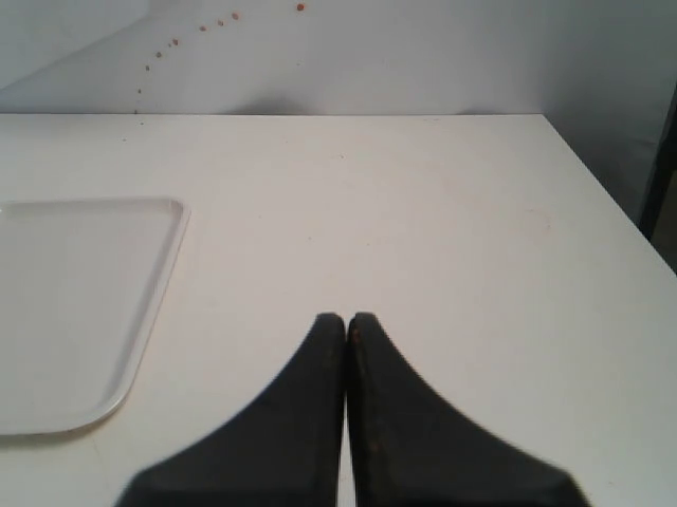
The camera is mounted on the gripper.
<question>As seen in the photo, which lies farther from the camera: pixel <35, 57> or pixel <478, 238>?</question>
<answer>Pixel <35, 57>.</answer>
<question>Straight-line distance, pixel <275, 61> to pixel <392, 196>?</question>
<answer>About 29.2 centimetres.</answer>
<question>Does pixel <219, 42> appear deeper in the image than pixel <641, 396>?</question>
<answer>Yep.</answer>
<question>Which is farther away in this picture, pixel <275, 61> or pixel <392, 196>?</question>
<answer>Pixel <275, 61>.</answer>
<question>Say the depth of pixel <92, 387>.</question>
<answer>About 34.1 centimetres.</answer>
<question>Any idea how far pixel <641, 396> is from pixel <478, 238>?</question>
<answer>About 19.1 centimetres.</answer>
<question>dist pixel <92, 387> to pixel <35, 57>?</question>
<answer>About 55.9 centimetres.</answer>
